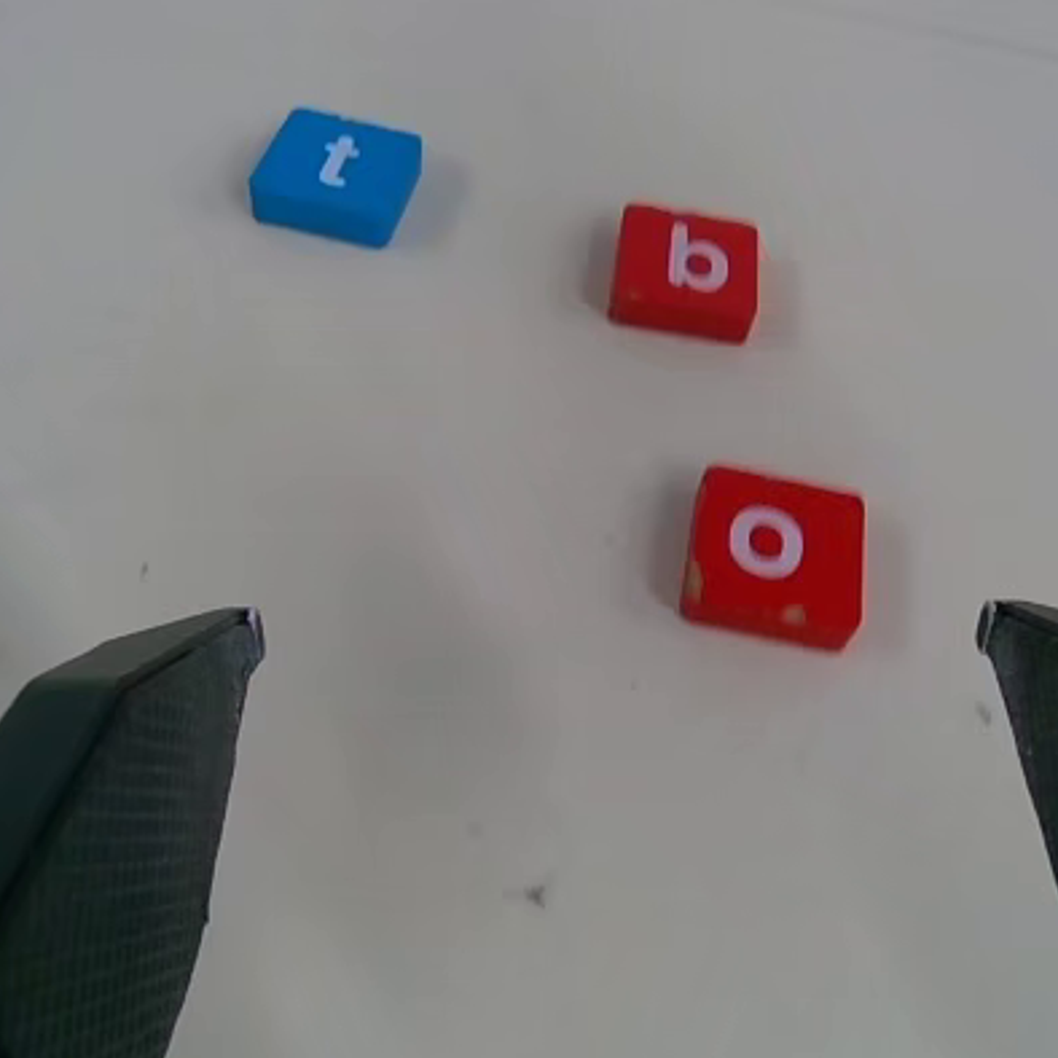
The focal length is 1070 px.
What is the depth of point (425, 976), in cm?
16.3
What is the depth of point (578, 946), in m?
0.170
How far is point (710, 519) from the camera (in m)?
0.204
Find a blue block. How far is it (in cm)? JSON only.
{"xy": [334, 178], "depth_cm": 24.4}
